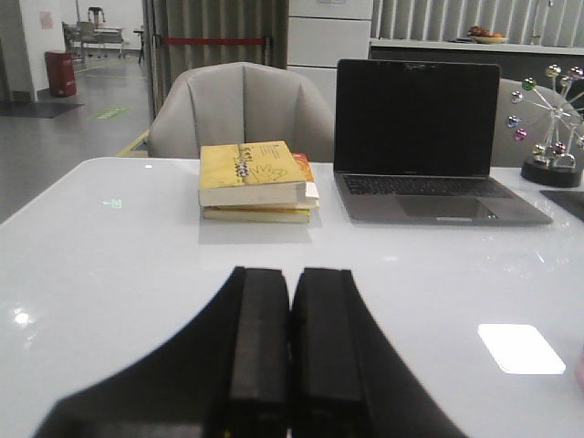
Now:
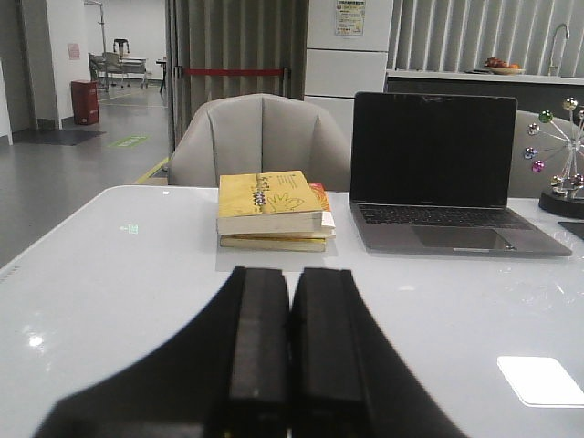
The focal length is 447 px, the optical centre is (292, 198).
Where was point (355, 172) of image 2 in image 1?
[339, 143]
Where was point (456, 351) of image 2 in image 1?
[439, 318]
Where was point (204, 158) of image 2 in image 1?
[185, 129]
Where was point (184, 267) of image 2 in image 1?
[166, 241]
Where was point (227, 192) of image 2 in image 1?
[209, 164]
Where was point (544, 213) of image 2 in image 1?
[526, 182]
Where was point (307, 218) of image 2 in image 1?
[290, 189]
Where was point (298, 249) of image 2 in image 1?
[283, 220]
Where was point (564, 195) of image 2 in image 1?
[546, 164]
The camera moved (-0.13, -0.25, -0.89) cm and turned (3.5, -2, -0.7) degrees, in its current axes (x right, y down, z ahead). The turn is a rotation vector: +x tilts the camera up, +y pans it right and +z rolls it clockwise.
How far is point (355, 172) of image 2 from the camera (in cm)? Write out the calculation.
In image 1: (339, 143)
Lens distortion: small
Without the rotation = (339, 143) rotated by (-3.5, 2, 0.7) degrees = (355, 171)
Parallax in y = 171 - 172 = -1 px, too small to triangulate
Estimated depth ≈ 83.7 cm
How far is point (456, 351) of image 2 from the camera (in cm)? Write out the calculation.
In image 1: (439, 318)
Lens distortion: small
Without the rotation = (439, 318) rotated by (-3.5, 2, 0.7) degrees = (458, 351)
Parallax in x = 458 - 456 = 2 px, too small to triangulate
Estimated depth ≈ 44.1 cm
